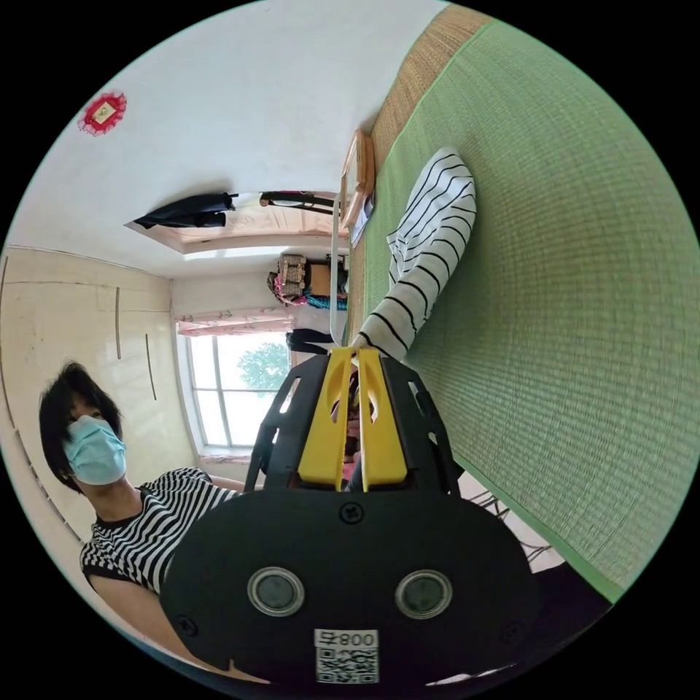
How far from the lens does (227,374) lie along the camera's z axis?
3.487m

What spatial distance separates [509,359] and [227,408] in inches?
177.54

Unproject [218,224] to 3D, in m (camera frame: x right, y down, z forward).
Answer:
(-1.017, -0.995, 1.151)

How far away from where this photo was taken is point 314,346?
344.1 centimetres

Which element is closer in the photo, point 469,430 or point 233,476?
point 469,430

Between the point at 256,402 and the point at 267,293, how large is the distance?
207.3 cm

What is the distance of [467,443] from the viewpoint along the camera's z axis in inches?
10.08

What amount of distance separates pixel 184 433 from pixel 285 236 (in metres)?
4.169

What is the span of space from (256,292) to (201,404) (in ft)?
8.568

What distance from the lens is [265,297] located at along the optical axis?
313.5cm

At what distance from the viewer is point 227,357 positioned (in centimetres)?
341.6

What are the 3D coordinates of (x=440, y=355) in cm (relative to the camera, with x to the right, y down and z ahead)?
(15.3, -0.2, 34.3)

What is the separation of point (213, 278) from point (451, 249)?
3.882m

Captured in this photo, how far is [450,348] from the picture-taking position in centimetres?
31.4

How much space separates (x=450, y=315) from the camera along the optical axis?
1.018 feet

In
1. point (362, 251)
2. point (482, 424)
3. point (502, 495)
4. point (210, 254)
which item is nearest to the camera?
point (502, 495)

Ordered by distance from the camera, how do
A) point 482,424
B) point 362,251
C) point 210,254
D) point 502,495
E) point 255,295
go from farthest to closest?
1. point 255,295
2. point 210,254
3. point 362,251
4. point 482,424
5. point 502,495

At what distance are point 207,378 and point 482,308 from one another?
4.454m

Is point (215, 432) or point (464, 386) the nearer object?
point (464, 386)

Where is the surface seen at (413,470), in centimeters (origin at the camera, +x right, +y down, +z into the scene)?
(2.0, 3.9, 6.2)

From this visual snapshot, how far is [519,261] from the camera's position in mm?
173

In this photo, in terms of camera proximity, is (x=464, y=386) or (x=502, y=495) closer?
(x=502, y=495)

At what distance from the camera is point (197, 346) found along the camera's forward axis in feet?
10.744
